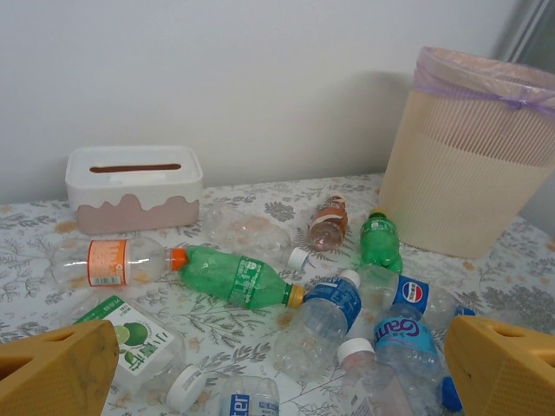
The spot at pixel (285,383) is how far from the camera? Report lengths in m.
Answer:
0.375m.
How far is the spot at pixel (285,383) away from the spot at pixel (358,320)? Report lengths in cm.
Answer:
13.9cm.
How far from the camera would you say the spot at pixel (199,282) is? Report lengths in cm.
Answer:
43.2cm.
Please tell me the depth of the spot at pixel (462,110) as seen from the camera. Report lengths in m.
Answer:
0.477m.
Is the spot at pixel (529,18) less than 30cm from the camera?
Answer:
No.
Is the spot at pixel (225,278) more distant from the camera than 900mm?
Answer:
No.
